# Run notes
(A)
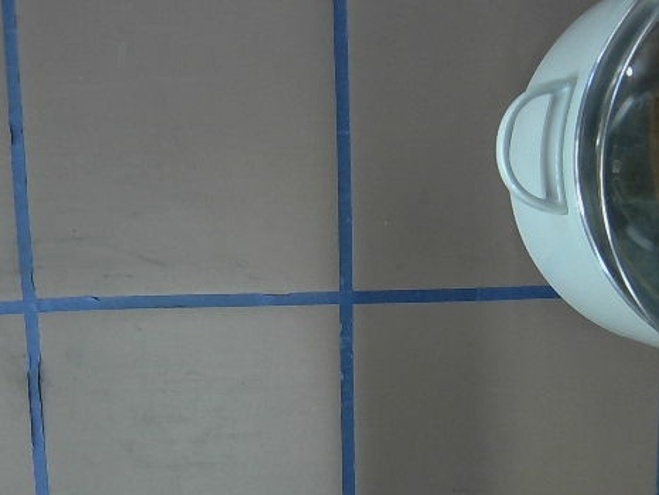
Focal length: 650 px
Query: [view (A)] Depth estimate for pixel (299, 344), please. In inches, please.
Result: 19.4
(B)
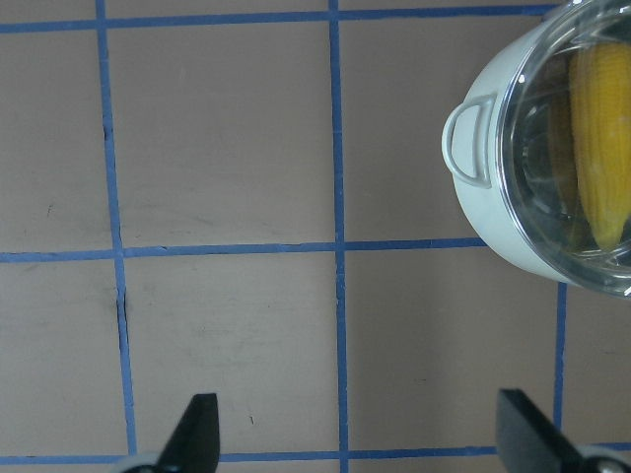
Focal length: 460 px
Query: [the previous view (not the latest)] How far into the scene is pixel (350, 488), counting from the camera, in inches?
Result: 19.7
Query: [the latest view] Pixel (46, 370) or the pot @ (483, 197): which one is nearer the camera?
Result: pot @ (483, 197)
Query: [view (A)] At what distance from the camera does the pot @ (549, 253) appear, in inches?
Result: 16.9
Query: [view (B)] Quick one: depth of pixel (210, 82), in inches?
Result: 18.6
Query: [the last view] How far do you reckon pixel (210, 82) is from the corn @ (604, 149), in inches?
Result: 14.9
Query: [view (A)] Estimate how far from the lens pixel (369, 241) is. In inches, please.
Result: 19.2
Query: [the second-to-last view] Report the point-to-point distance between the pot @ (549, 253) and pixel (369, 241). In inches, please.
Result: 5.0
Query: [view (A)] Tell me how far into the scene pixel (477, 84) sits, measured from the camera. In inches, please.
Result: 19.0
